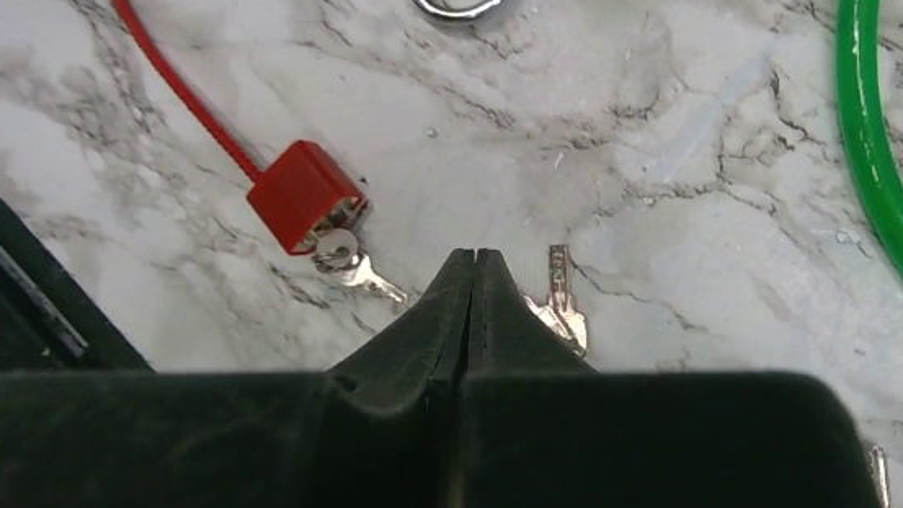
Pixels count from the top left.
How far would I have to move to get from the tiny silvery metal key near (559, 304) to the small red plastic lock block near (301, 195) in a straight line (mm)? 104 millimetres.
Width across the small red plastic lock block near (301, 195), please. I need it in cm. 3.5 centimetres.
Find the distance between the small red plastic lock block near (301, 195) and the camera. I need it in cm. 23.8 centimetres.
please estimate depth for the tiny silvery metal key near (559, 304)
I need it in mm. 233 millimetres.
